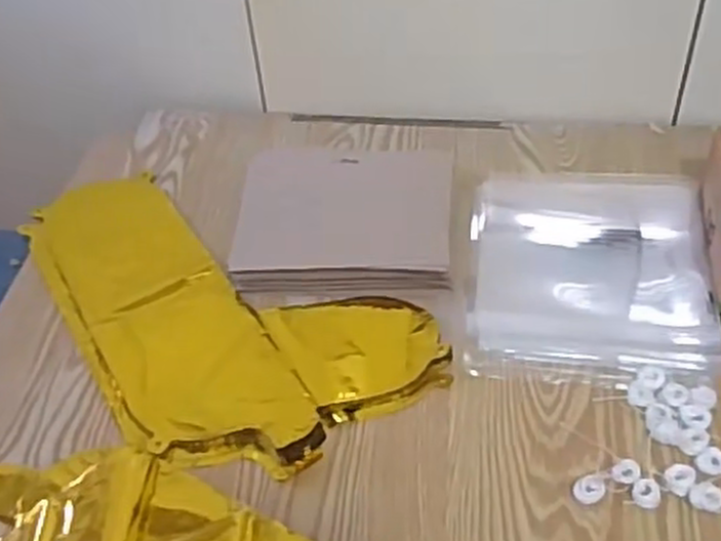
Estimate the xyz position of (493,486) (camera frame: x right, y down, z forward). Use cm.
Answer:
(9.7, 15.6, 58.1)

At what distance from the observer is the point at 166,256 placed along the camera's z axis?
789 mm

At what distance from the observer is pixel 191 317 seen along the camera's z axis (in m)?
0.723

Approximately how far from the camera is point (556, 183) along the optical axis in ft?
2.793

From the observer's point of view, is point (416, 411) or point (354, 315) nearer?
point (416, 411)

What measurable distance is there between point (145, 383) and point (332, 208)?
0.248 m

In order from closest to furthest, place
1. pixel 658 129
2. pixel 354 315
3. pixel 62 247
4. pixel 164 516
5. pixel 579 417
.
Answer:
pixel 164 516
pixel 579 417
pixel 354 315
pixel 62 247
pixel 658 129

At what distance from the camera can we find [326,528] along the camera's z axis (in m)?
0.567

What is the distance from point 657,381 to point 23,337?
53.3cm

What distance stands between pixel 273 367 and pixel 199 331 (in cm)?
8.4

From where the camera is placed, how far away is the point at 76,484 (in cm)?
58.0

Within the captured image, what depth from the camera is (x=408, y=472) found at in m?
0.593

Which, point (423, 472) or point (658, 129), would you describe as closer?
point (423, 472)

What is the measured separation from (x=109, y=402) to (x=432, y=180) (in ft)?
1.202

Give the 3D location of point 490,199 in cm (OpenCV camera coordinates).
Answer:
(13.1, -7.1, 81.7)

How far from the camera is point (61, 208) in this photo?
0.845m

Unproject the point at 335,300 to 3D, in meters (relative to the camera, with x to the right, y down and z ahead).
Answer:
(-0.021, 0.027, 0.727)

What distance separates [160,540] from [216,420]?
105 mm

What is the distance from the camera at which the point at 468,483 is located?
58.3cm

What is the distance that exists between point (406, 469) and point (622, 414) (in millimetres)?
175

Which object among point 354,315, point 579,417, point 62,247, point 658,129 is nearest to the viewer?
point 579,417

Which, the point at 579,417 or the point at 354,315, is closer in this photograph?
the point at 579,417

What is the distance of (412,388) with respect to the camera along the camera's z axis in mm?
648
